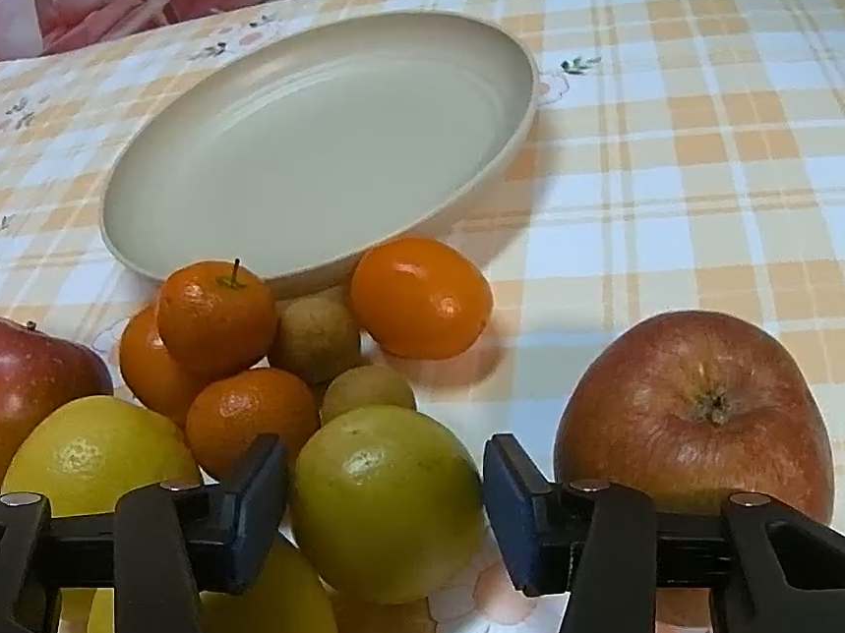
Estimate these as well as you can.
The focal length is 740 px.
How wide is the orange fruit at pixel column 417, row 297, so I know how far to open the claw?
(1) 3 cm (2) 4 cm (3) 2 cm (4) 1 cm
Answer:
(2) 4 cm
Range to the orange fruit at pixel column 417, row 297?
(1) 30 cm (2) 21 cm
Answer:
(2) 21 cm
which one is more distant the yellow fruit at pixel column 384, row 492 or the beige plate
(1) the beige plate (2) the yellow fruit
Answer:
(1) the beige plate
